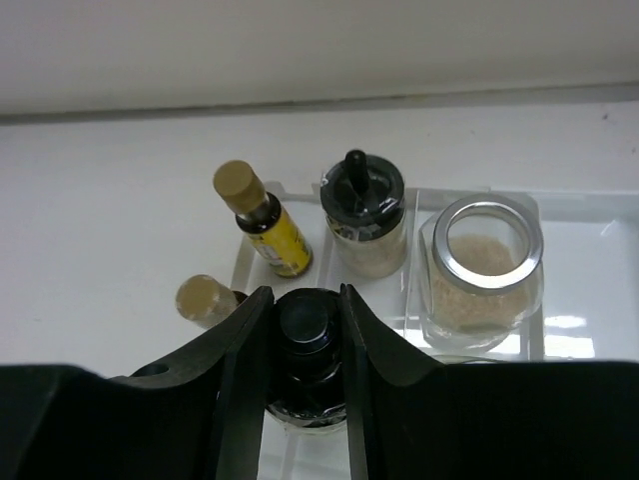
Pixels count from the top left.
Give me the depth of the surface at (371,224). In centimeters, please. 27cm.
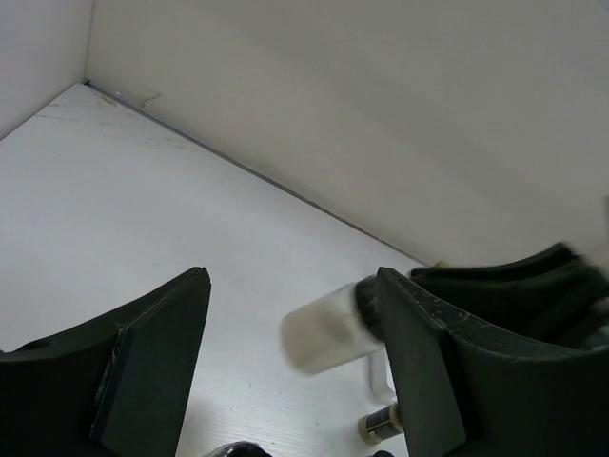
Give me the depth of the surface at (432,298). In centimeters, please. 11cm.
